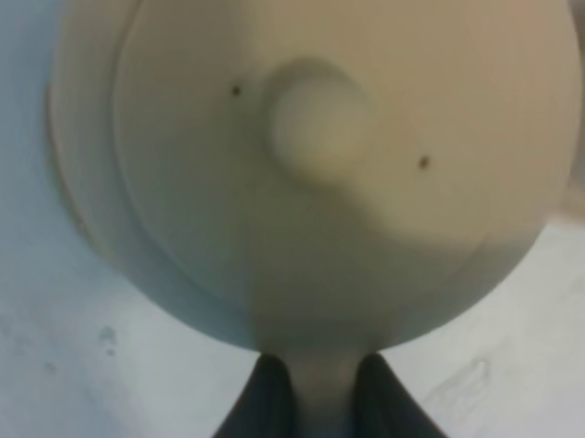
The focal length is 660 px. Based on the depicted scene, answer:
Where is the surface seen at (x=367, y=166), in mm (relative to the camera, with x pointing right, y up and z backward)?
(10, 7, -90)

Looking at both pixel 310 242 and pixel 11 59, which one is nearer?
pixel 310 242

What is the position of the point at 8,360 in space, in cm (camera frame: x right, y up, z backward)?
(-9.4, -4.7, -22.2)

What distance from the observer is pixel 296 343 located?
0.103 metres

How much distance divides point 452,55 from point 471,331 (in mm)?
146

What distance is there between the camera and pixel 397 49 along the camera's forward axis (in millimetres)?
89

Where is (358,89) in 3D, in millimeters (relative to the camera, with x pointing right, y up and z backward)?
(9, 17, -88)

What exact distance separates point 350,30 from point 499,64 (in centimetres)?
2.3

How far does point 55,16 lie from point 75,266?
7.8 cm

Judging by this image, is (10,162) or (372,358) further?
(10,162)

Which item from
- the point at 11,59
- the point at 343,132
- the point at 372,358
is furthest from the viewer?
the point at 11,59

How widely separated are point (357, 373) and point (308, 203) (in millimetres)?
33

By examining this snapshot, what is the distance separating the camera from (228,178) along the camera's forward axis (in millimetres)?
92

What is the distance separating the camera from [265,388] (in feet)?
0.344

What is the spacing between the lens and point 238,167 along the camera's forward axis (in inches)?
3.58

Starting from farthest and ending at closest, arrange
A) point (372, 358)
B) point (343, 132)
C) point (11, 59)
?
point (11, 59) → point (372, 358) → point (343, 132)

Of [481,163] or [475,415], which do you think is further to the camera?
[475,415]

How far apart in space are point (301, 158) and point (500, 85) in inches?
1.26

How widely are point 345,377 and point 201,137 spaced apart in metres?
0.044

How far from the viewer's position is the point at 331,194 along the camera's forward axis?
0.091 m

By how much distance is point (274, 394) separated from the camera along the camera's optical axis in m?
0.103

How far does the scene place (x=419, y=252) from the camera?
0.097 meters

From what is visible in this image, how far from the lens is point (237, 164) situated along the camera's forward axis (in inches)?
3.57
